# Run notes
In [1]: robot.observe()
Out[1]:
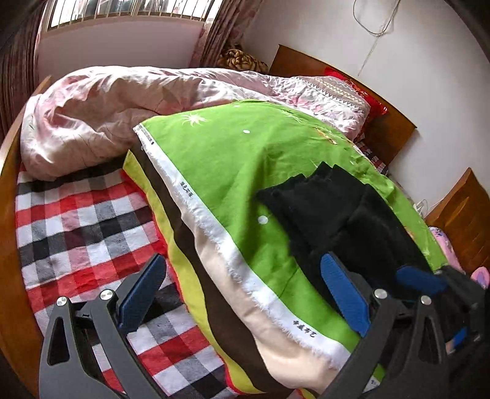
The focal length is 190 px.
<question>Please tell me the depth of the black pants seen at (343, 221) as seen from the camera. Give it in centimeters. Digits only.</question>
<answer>17.4</answer>
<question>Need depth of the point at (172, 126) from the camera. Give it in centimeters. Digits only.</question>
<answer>28.6</answer>
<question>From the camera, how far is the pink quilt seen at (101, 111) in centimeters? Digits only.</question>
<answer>33.0</answer>
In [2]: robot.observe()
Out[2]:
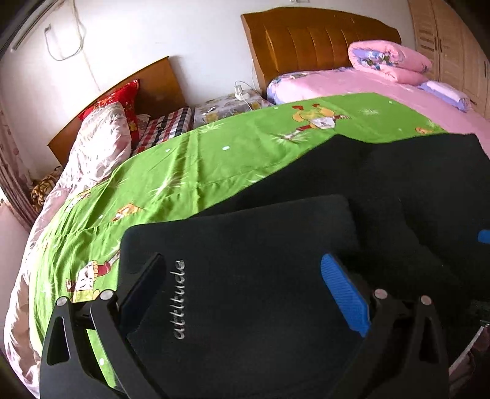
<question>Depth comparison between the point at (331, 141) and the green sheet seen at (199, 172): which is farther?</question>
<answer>green sheet seen at (199, 172)</answer>
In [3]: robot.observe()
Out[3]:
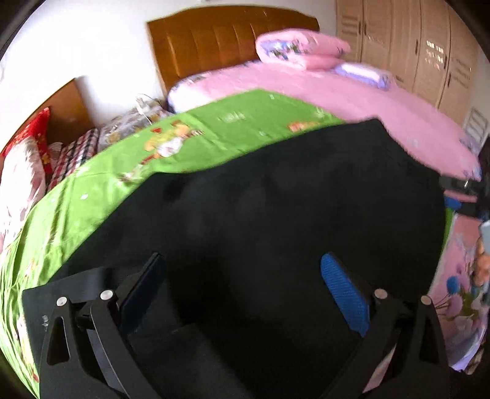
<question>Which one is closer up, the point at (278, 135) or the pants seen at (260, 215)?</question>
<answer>pants seen at (260, 215)</answer>
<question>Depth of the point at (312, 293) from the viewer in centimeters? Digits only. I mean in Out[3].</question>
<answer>14.1</answer>
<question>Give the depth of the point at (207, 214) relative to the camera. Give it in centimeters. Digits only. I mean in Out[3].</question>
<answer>19.9</answer>
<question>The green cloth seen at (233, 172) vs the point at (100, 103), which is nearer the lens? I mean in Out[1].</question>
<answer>green cloth seen at (233, 172)</answer>
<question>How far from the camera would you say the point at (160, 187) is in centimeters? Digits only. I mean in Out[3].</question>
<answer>20.8</answer>
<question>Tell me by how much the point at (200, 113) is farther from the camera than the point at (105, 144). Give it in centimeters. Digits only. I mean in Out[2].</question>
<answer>32.4</answer>
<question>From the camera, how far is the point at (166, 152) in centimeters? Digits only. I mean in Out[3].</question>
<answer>30.4</answer>
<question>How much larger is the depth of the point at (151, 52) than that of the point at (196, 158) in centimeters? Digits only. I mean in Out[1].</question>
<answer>89.7</answer>
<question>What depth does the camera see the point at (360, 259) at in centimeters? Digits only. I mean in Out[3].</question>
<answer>15.2</answer>
